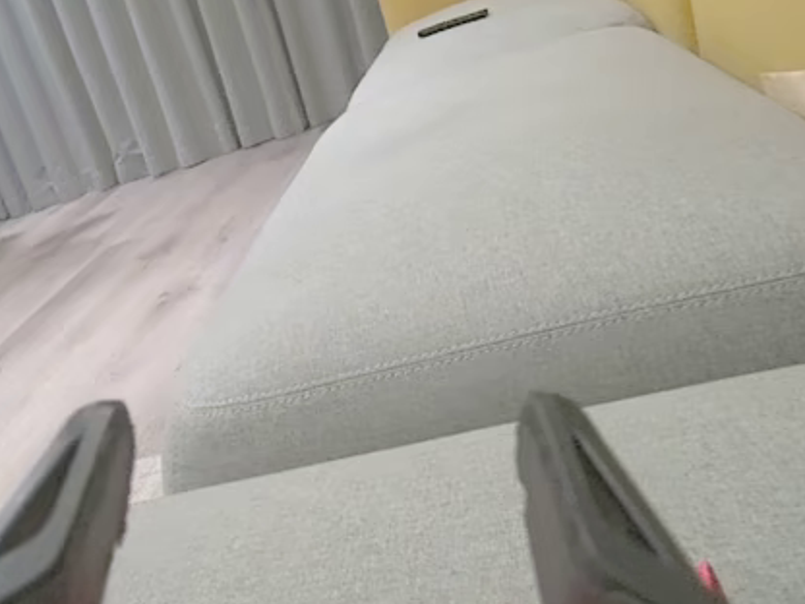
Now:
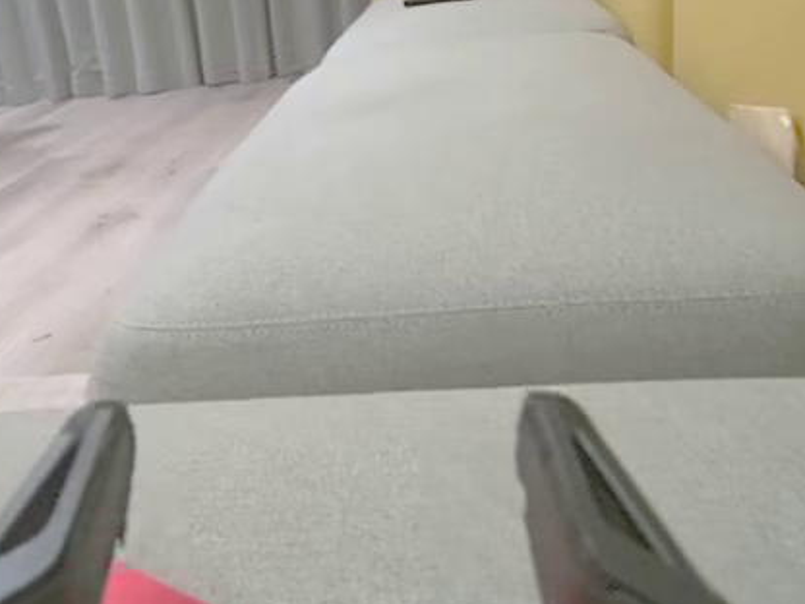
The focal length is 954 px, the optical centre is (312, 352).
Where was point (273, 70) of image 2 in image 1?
[306, 122]
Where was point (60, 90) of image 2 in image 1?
[106, 179]
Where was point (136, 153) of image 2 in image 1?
[186, 227]
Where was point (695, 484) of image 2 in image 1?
[768, 489]
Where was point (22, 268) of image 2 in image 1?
[93, 358]
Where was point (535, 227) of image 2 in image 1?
[575, 239]
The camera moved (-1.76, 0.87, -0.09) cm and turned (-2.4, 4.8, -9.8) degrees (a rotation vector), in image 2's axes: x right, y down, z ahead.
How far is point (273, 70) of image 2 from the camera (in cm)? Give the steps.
Same point in image 1: (306, 122)
Lens distortion: small
Corrected for the turn = (306, 122) rotated by (2.4, -4.8, 9.8) degrees = (269, 74)
Shift in x = 269 - 273 = -4 px, too small to triangulate
Estimated depth: about 386.3 cm
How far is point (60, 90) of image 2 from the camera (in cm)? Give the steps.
Same point in image 1: (106, 179)
Lens distortion: small
Corrected for the turn = (106, 179) rotated by (2.4, -4.8, 9.8) degrees = (56, 93)
Shift in x = 56 - 60 = -4 px, too small to triangulate
Estimated depth: about 402.7 cm
